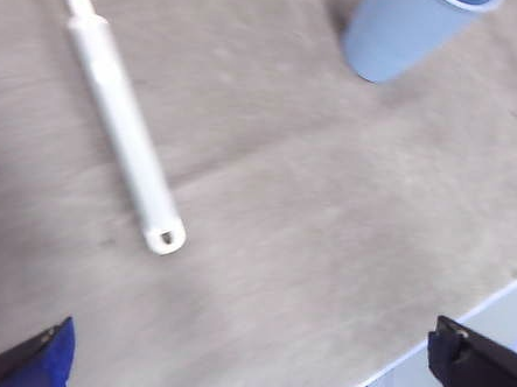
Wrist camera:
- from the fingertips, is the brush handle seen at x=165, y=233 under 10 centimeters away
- No.
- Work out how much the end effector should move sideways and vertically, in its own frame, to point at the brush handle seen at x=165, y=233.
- Left: 5.6 centimeters, then down: 4.6 centimeters.
